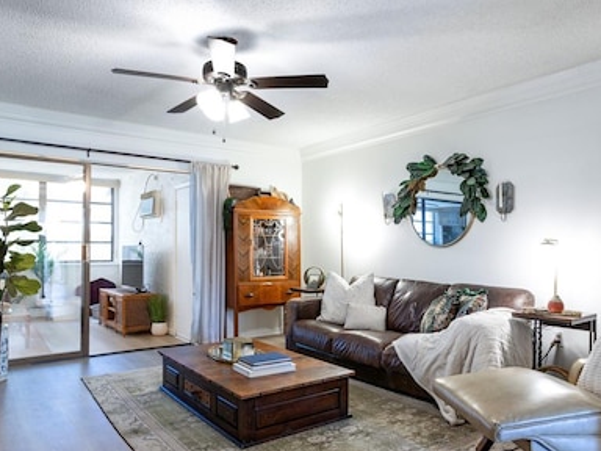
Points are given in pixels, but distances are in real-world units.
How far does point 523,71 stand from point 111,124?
13.4ft

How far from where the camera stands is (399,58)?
3.49 m

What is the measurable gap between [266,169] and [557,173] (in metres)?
3.61

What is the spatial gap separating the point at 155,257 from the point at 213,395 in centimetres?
429

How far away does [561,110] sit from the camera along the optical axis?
12.5 feet

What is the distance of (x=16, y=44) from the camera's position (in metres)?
3.35

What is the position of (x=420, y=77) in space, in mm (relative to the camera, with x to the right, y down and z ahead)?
(967, -1177, 3882)

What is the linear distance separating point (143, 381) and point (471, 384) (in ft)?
9.34

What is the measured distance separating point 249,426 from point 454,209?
113 inches

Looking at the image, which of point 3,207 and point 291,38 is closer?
point 291,38

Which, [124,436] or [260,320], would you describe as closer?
[124,436]

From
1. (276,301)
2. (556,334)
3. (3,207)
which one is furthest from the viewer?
(276,301)

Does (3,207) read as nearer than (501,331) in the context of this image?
No

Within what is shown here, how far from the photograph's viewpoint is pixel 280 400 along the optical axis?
2847 millimetres

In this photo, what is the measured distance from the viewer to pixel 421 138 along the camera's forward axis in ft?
16.2

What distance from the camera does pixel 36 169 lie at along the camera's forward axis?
500 centimetres

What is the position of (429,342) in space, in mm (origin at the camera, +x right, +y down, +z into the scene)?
(957, 868, 3428)

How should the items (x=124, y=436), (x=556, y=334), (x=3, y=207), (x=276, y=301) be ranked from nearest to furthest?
1. (x=124, y=436)
2. (x=556, y=334)
3. (x=3, y=207)
4. (x=276, y=301)

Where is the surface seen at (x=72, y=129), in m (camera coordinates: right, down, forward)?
(-2.36, -0.98, 5.08)

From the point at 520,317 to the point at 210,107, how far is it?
2.61m

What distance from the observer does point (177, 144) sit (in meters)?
5.73

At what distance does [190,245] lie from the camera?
5.86m

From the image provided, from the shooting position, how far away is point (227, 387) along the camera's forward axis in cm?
277
